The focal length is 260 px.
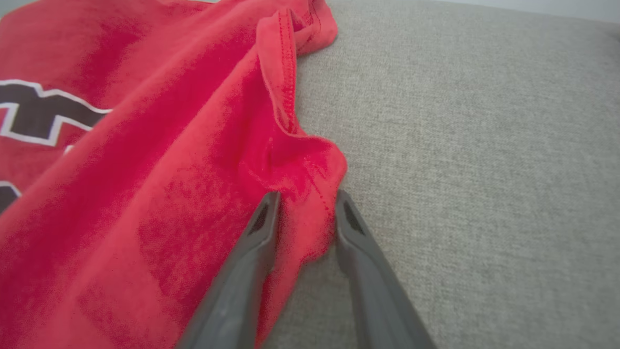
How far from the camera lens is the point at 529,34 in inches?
7.02

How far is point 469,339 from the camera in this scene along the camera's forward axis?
0.07 metres

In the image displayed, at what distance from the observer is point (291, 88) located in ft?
0.45

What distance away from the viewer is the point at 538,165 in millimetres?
108

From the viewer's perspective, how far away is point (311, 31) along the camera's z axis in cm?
17.5

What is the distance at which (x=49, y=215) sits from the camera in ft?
0.33

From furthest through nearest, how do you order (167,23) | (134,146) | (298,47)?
(167,23)
(298,47)
(134,146)

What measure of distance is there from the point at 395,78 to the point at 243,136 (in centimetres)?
9.2

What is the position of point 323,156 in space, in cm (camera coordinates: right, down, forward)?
(0.6, -0.8, 11.6)

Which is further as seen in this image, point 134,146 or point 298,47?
point 298,47

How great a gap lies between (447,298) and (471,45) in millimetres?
168

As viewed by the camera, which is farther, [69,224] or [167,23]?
[167,23]

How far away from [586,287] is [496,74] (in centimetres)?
12.1

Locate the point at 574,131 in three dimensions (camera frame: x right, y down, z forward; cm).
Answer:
(13.0, -2.2, 11.9)

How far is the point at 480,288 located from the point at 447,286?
0.037ft

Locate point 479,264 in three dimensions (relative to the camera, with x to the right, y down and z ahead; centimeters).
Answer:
(6.1, 3.2, 8.7)

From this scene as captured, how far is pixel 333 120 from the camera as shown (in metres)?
0.13

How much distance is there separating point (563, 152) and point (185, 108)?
0.19 m

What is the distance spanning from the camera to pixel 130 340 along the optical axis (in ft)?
0.26

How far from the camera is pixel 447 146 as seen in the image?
0.12m

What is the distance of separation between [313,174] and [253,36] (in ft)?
0.35

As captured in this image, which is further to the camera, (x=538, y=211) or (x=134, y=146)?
(x=134, y=146)

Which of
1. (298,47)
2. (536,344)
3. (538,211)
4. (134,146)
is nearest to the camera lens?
(536,344)
